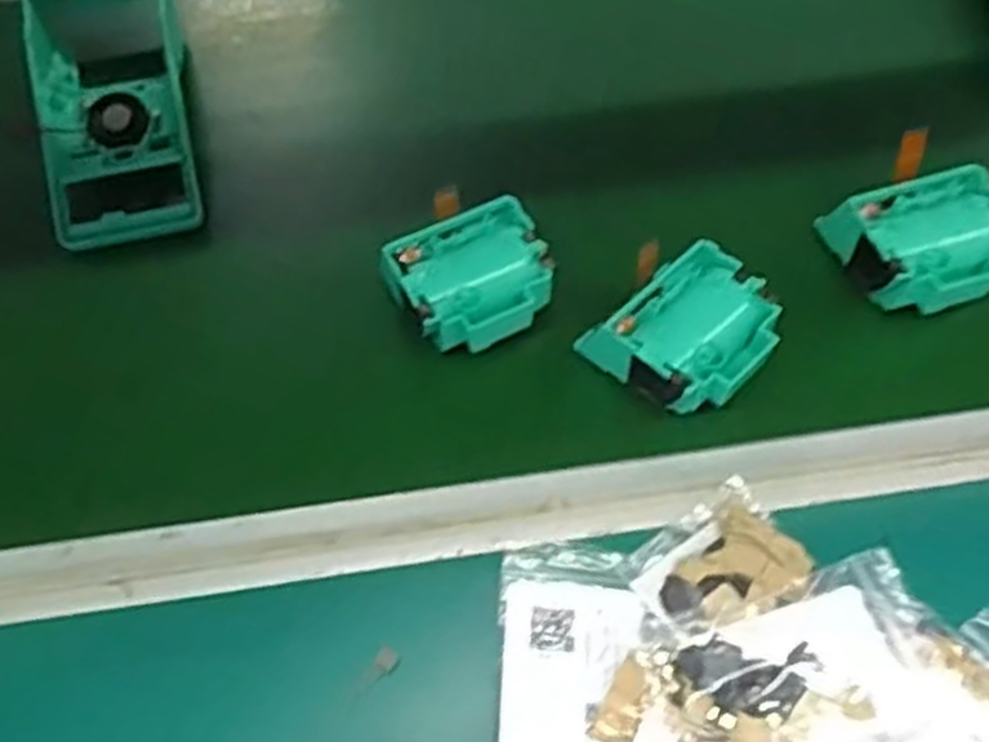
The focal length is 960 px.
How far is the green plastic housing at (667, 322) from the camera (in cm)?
47.5
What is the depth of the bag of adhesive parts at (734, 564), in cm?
43.4
